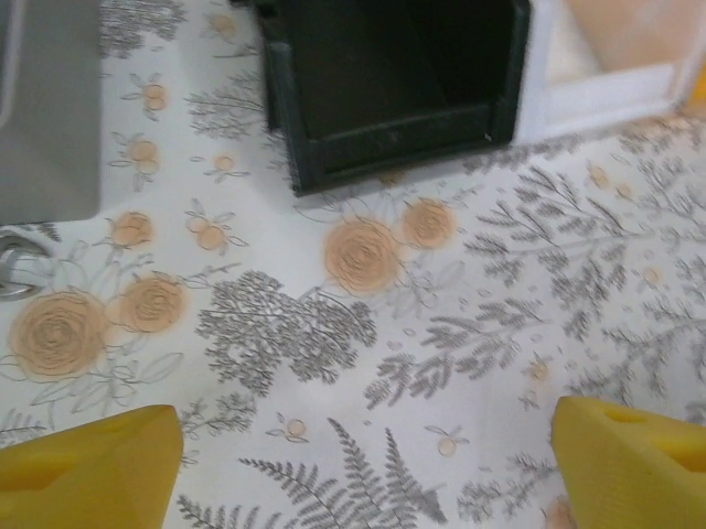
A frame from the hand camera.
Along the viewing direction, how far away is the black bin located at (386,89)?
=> 255 millimetres
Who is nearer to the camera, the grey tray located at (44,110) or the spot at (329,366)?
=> the grey tray located at (44,110)
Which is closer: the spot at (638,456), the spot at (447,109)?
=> the spot at (638,456)
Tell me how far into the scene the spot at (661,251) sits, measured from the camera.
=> 258 millimetres
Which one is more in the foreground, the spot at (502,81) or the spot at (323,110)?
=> the spot at (502,81)
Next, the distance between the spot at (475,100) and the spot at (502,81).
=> 15 millimetres
